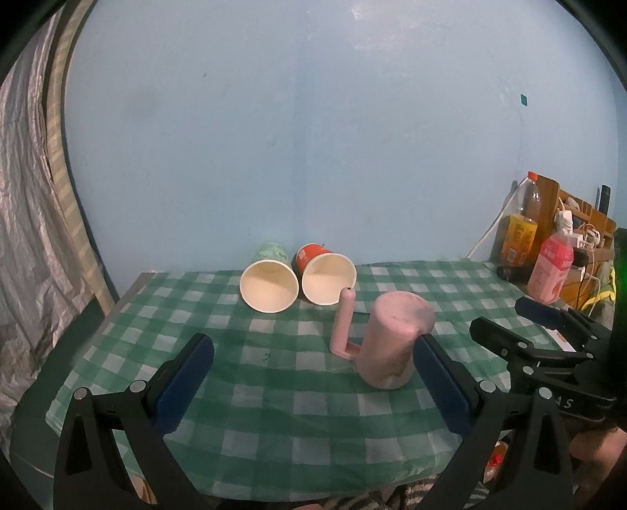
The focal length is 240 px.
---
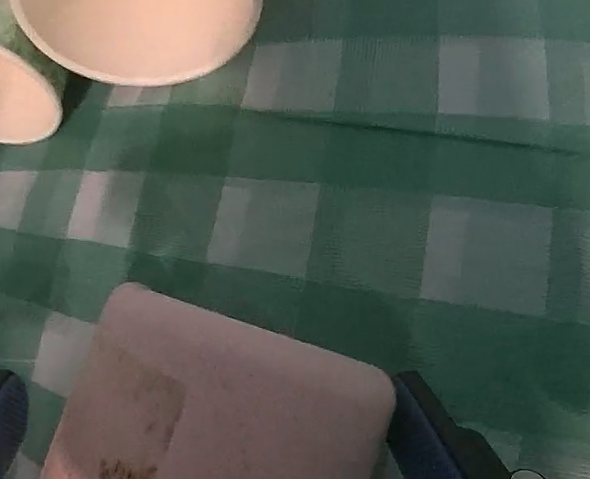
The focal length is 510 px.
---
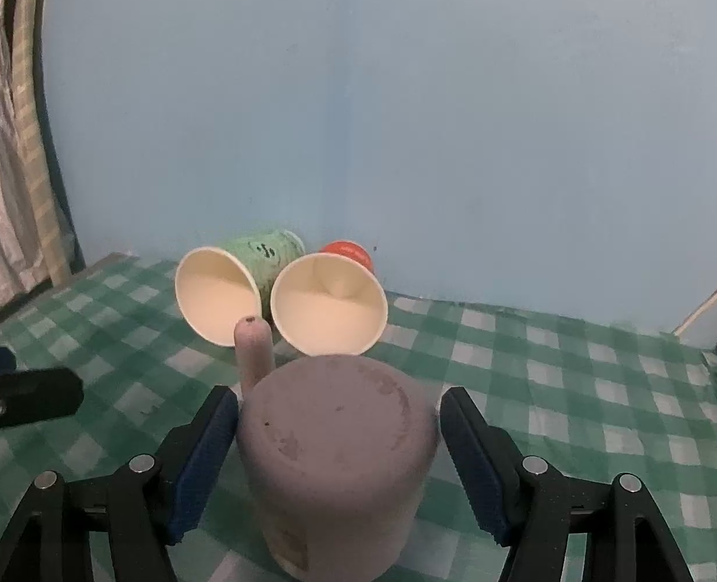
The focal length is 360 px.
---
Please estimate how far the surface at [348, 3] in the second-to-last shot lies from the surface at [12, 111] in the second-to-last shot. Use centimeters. 17.2 centimetres.
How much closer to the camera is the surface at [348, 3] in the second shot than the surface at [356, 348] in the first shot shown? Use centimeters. 12.4 centimetres.
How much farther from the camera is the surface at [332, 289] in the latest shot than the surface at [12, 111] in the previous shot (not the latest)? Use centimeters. 7.9 centimetres.
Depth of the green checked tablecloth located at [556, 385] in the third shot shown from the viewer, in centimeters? 26.1 centimetres.
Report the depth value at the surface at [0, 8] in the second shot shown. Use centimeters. 16.5 centimetres.
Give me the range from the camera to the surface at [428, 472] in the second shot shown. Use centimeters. 9.0 centimetres.
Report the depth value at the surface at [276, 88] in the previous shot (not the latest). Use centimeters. 17.6 centimetres.
